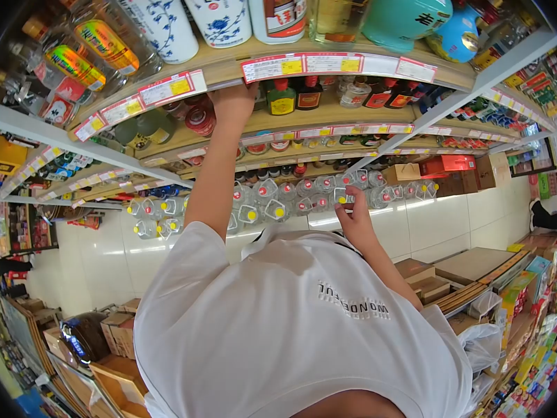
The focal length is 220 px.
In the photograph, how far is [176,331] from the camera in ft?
0.516

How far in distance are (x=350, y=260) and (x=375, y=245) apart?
0.084 meters

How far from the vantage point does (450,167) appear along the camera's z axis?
3.138 ft

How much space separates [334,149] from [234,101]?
586 mm

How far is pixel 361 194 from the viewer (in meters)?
0.444

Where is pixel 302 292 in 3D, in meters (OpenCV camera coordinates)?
(0.029, 0.098, 0.238)

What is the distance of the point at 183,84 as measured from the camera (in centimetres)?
26.0

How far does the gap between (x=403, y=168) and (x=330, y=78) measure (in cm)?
94.1

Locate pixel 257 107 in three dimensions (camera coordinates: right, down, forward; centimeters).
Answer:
(-5.8, -28.2, 54.7)

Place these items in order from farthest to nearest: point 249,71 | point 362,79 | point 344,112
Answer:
point 344,112 → point 362,79 → point 249,71

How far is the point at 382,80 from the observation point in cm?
41.8

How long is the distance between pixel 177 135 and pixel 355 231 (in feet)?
1.769

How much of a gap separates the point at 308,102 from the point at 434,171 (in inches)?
43.92

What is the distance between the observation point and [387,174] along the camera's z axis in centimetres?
124.2

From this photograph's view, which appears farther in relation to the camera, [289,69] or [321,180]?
[321,180]

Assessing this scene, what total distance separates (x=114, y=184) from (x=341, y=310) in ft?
3.711

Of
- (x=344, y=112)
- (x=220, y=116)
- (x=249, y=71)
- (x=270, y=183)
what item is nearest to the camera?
(x=249, y=71)

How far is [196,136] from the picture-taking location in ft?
1.781

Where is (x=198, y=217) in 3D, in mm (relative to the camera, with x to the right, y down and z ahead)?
(-157, 16, 399)

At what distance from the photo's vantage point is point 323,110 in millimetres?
541

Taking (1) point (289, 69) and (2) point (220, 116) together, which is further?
(2) point (220, 116)

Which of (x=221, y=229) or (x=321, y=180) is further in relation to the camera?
(x=321, y=180)

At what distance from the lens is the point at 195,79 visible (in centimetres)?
25.7
